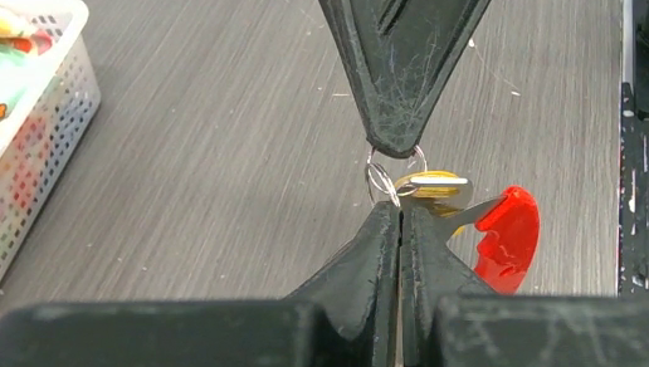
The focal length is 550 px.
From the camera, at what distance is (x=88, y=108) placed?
586mm

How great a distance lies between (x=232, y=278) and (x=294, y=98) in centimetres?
19.3

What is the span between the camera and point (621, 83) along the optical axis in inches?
18.57

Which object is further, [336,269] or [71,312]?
[336,269]

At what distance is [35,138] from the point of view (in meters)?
0.505

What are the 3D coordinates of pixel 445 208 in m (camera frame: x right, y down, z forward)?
(0.038, 0.008, 0.165)

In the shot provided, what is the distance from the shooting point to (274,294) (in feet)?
1.448

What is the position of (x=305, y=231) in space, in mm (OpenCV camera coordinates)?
(-14, 40, 466)

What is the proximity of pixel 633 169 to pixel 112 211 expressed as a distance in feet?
1.511

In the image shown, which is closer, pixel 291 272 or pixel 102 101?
pixel 291 272

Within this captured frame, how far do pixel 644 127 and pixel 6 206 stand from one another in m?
0.544

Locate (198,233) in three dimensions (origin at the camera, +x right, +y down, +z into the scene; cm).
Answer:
(-10.6, 4.2, 49.2)

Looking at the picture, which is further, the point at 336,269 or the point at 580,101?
the point at 580,101

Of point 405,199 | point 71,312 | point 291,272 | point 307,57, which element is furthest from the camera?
point 307,57

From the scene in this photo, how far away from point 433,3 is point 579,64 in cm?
40.4

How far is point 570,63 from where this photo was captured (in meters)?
0.499

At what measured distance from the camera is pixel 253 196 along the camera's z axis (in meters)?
0.501

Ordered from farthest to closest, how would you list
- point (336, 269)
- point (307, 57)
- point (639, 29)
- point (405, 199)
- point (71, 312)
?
point (307, 57)
point (639, 29)
point (405, 199)
point (336, 269)
point (71, 312)

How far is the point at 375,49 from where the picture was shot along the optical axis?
156mm

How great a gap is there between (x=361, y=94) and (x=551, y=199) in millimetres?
323

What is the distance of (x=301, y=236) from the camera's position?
1.527 ft

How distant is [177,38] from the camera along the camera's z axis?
65.1 cm

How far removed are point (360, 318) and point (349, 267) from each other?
2.7cm
